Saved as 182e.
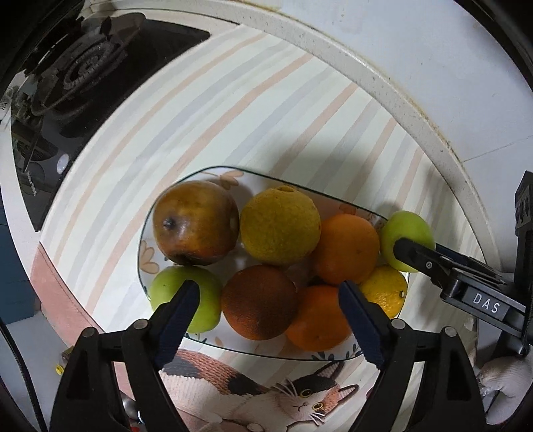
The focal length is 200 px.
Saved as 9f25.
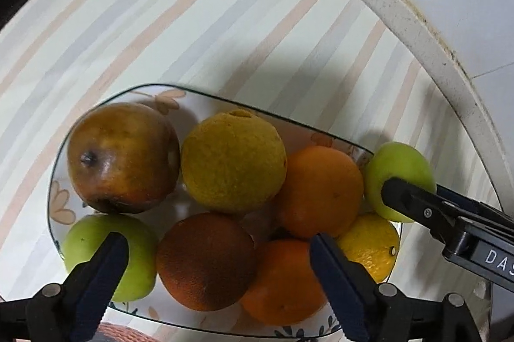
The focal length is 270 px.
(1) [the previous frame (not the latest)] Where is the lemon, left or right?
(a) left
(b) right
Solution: b
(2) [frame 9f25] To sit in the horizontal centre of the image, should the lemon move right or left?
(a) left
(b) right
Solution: a
